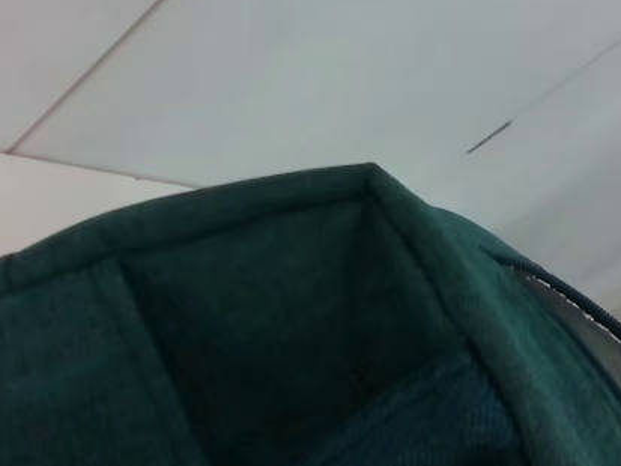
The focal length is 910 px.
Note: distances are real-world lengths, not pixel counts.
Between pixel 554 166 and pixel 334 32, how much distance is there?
419 mm

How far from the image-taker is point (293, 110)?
0.58 meters

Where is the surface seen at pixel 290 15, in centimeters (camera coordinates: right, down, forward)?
(-1.0, -11.5, 48.8)

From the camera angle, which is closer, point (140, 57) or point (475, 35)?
point (140, 57)

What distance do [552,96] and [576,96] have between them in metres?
0.03

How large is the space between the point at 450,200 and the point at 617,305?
0.81 m

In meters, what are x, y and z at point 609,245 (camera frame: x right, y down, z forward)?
(0.406, 0.017, 1.242)

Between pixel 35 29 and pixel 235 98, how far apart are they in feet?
0.47

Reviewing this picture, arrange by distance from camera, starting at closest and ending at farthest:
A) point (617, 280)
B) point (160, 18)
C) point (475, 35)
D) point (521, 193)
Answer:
point (160, 18) < point (475, 35) < point (521, 193) < point (617, 280)

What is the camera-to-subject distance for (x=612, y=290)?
1.47 metres

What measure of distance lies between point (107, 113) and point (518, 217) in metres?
0.57

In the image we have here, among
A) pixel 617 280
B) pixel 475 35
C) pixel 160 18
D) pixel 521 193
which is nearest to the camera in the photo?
pixel 160 18

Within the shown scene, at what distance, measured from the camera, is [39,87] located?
463 millimetres

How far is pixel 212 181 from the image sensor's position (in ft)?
2.06

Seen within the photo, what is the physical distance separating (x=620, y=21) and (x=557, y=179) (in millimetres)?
281

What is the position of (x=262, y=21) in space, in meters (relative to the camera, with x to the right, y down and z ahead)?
(-0.025, -0.111, 0.482)

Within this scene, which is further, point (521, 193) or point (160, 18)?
point (521, 193)

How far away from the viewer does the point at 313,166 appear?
66.7 cm

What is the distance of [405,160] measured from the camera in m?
0.72

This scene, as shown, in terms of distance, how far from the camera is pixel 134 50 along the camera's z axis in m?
0.46

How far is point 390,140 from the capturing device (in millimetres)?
678

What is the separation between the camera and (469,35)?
0.58 metres
